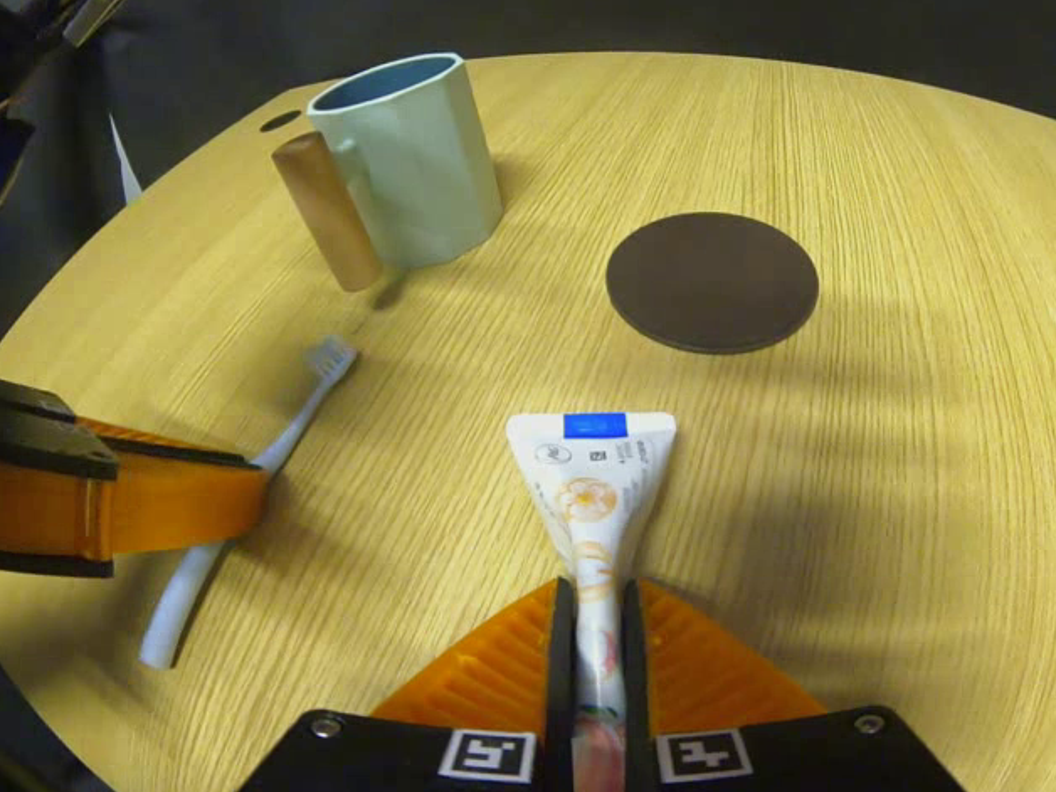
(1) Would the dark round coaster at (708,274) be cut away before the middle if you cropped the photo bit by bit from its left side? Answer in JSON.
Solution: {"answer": "no"}
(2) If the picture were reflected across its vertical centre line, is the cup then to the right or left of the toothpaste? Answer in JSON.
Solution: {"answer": "right"}
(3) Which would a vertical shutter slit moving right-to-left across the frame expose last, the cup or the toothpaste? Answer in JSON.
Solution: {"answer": "the cup"}
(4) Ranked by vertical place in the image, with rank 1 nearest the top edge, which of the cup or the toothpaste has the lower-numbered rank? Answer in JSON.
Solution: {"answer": "the cup"}
